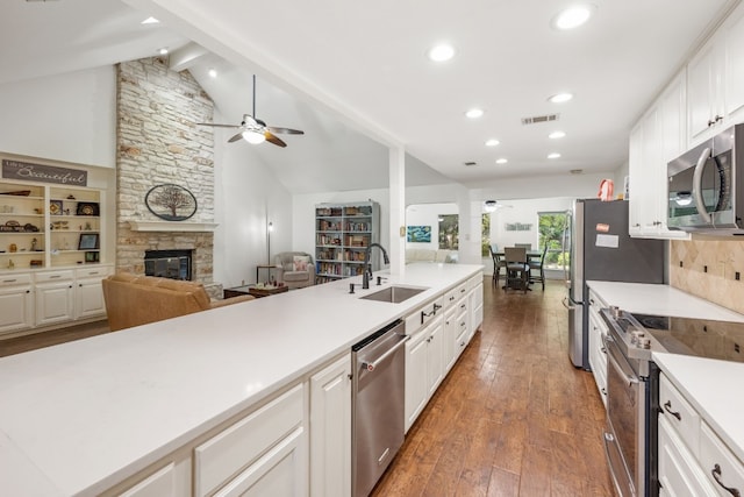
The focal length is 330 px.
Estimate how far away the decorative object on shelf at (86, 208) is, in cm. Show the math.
Edges: (76, 208), (100, 209)
Physical size ~ 38.4 cm
Size in pixels = sqrt((100 - 76)**2 + (209 - 208)**2) = 24 px
Depth = focal length * physical size / size in pixels = 330 * 38.4 / 24 = 528.0 cm
